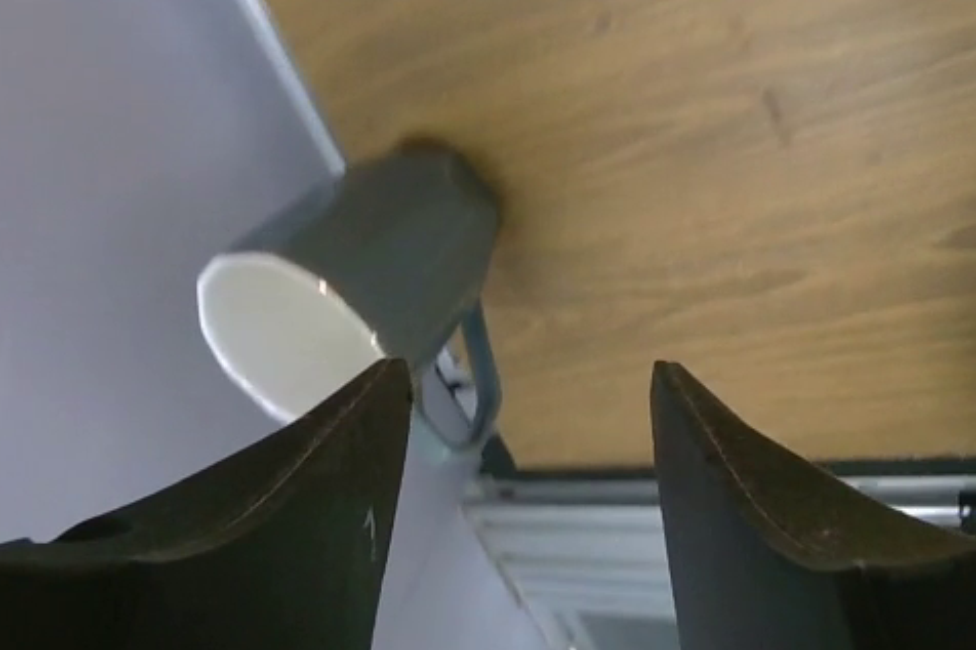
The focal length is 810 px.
Q: Horizontally in the frame, is the hand to the right or left of the mug?
A) right
B) left
A: A
Q: Determine whether a 0.14 meters forward translation of the gripper moves the fingertips beyond the point level with the mug.
A) No
B) Yes
A: B
